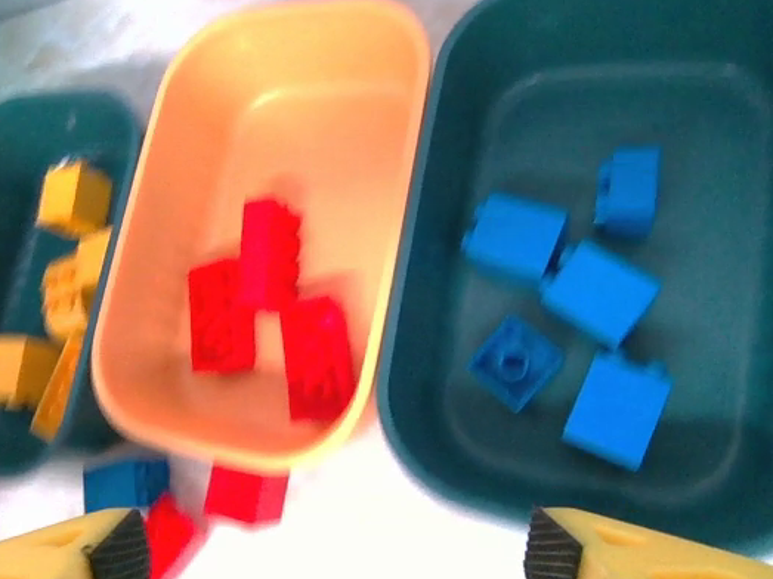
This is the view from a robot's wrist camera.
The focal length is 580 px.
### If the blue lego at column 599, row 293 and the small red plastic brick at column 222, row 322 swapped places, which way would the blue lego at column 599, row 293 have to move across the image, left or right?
Left

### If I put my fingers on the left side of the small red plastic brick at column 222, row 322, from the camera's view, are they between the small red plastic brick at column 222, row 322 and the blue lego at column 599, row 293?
No

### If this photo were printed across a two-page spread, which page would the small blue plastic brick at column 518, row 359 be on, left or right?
Right

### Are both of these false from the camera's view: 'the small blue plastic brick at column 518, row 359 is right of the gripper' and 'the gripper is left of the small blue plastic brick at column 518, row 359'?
No

